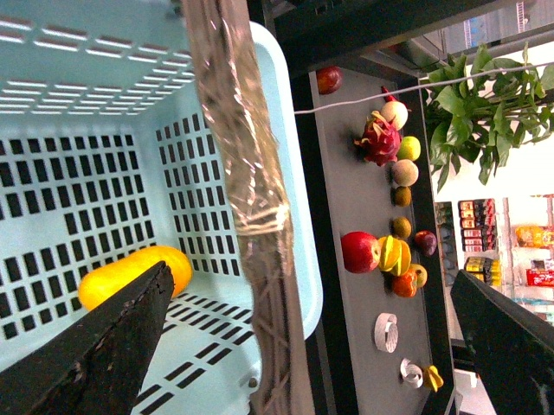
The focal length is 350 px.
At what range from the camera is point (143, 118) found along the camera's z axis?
396mm

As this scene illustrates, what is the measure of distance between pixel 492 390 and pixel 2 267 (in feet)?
1.215

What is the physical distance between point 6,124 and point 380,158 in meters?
0.796

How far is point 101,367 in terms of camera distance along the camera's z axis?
0.224 feet

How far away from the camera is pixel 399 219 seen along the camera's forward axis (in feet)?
3.555

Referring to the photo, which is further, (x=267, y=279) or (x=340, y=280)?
(x=340, y=280)

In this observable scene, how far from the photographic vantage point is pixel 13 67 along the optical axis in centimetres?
22.8

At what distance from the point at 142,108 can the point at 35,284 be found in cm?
20.7

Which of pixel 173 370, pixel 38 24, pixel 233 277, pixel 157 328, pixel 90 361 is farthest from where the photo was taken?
pixel 233 277

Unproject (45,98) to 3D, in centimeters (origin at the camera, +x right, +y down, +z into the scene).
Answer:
(-19.6, -9.7, 28.9)

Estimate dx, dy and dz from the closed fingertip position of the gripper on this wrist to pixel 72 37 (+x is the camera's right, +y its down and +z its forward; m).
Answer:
(-0.136, -0.130, 0.111)

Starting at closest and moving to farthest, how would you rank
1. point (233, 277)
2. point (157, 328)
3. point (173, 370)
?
point (157, 328)
point (173, 370)
point (233, 277)

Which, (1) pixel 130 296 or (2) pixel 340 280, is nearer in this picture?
(1) pixel 130 296

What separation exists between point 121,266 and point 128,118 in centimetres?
16.7

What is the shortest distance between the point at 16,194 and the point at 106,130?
0.110 metres

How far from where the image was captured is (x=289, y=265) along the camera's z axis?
0.330 feet

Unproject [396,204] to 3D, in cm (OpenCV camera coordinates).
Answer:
(38.3, -2.5, 111.1)

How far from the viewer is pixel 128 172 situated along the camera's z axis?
39.7cm

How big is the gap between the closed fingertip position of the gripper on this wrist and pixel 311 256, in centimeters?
24.6

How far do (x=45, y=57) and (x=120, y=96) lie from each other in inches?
4.00

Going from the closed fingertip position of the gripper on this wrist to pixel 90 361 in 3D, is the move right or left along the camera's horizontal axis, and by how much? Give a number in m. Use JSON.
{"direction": "left", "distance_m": 0.044}

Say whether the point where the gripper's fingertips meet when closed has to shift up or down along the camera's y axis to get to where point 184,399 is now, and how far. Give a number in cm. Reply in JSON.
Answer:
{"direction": "down", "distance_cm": 11.2}

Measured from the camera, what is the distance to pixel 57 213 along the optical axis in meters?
0.341

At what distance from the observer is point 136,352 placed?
0.082 metres

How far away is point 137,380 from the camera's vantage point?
8.4 cm

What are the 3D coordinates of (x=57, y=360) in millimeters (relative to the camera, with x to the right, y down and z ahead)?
(-41, 27, 63)

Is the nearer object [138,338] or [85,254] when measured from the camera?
[138,338]
